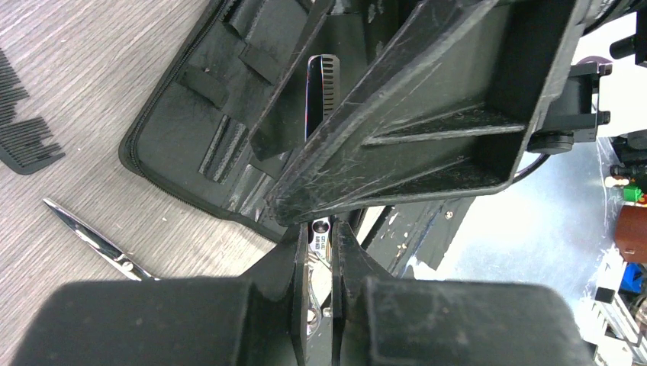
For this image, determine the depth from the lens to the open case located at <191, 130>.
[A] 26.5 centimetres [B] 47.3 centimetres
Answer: A
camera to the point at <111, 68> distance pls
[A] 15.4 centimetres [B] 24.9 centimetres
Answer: B
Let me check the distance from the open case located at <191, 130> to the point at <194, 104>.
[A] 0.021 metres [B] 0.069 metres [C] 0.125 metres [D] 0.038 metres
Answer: A
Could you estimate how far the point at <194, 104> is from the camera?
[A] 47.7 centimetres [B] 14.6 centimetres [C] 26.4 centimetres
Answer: C
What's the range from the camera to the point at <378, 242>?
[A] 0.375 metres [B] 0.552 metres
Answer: A
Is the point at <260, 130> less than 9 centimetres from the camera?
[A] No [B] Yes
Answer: A
